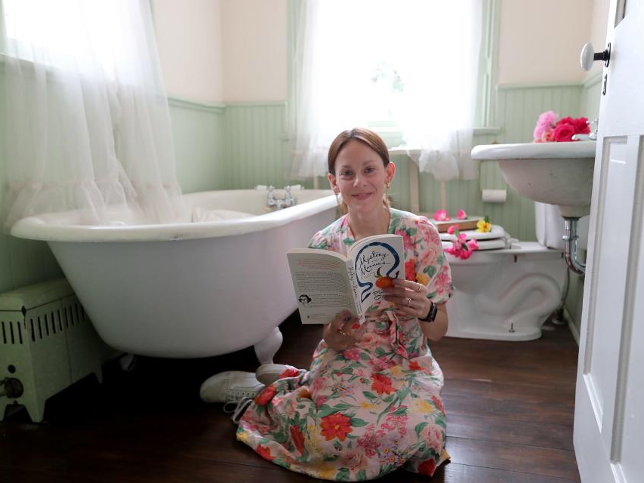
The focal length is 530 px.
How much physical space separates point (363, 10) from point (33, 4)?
5.72 ft

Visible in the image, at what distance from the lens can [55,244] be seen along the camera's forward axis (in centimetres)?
154

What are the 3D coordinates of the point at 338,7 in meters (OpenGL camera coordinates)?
(0.09, 1.27, -2.87)

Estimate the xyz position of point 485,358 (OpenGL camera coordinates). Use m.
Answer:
(0.64, -0.46, -2.05)

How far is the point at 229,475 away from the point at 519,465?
0.73m

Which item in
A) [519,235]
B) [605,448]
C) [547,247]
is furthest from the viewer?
[519,235]

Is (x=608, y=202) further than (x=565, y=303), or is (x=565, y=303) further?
(x=565, y=303)

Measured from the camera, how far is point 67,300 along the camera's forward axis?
173 cm

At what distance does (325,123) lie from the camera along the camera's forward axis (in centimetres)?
294

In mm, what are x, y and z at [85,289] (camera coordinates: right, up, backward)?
(-698, -142, -1563)

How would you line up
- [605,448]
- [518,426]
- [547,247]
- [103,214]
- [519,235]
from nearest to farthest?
[605,448]
[518,426]
[103,214]
[547,247]
[519,235]

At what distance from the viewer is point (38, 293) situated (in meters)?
1.63

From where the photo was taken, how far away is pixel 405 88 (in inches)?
113

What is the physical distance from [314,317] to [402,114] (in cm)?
196

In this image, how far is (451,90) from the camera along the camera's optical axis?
2.73 metres

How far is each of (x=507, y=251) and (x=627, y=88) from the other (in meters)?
1.38

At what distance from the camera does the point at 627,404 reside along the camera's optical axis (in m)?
0.86

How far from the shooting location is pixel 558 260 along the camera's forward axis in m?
2.28

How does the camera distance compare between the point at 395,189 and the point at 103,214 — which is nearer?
the point at 103,214

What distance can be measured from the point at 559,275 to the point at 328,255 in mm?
1544

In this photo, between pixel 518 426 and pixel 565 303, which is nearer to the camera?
pixel 518 426

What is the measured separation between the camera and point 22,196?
166cm

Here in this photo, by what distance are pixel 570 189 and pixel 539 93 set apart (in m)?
1.43
